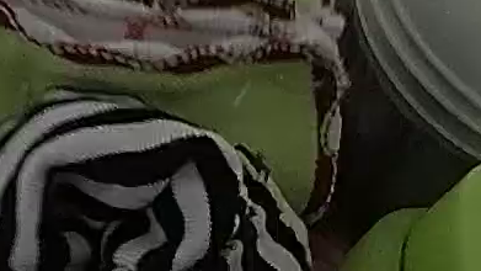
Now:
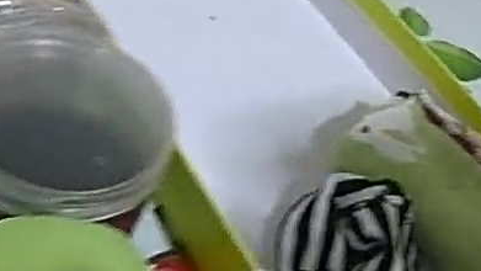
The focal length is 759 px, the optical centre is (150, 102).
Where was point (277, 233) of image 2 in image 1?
out of view
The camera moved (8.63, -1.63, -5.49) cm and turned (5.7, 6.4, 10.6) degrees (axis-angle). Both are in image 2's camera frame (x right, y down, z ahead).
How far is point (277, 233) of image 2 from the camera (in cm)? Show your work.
In image 1: out of view, so can't triangulate
Estimated depth ≈ 27.5 cm
